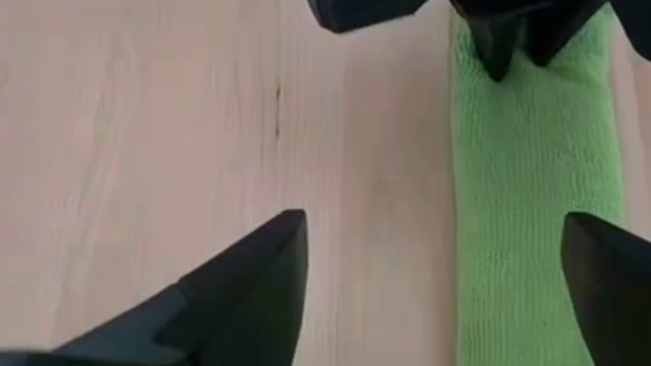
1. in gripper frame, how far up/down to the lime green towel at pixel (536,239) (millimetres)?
55 millimetres down
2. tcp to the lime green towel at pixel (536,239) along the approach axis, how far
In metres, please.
roughly 0.102 metres
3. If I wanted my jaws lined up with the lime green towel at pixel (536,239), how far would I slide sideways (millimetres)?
55 millimetres right
